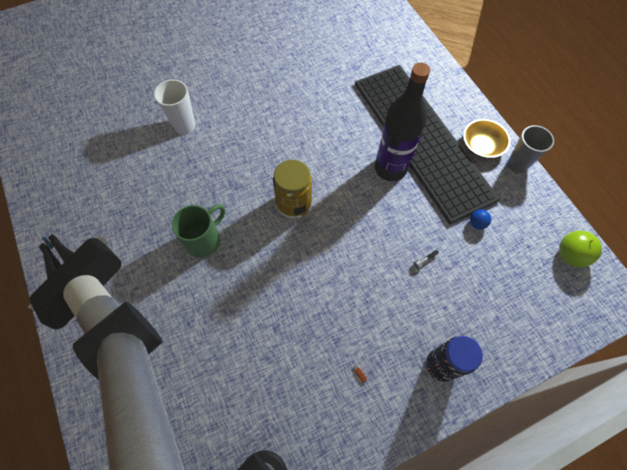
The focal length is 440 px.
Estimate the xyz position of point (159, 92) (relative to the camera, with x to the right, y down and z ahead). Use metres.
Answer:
(-0.338, -0.313, 0.965)

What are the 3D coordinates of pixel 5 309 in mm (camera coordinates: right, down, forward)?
(-1199, 292, 1716)

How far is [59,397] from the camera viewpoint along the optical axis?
0.806m

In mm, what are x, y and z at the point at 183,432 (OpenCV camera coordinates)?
(-231, 352, 784)

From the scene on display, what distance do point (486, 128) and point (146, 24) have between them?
0.926m

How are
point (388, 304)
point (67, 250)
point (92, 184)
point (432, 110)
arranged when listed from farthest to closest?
1. point (432, 110)
2. point (92, 184)
3. point (388, 304)
4. point (67, 250)

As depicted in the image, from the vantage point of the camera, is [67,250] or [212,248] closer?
[67,250]

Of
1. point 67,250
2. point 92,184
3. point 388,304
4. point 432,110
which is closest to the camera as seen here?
point 67,250

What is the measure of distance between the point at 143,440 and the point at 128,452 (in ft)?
0.037

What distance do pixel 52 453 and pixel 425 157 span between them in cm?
156.9

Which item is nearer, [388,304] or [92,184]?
[388,304]

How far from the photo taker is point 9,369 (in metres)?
1.626

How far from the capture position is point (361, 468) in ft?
2.503

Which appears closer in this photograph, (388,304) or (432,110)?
(388,304)

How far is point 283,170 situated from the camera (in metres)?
0.863

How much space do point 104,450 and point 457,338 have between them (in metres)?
0.637

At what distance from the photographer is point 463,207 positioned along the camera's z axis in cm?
95.1

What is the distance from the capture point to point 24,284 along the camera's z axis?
5.767 feet

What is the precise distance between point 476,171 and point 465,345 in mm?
446

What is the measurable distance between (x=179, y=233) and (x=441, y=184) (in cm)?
57.1

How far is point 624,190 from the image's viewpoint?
1953mm

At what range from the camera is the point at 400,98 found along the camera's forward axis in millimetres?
809

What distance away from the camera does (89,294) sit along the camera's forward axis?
0.523 meters
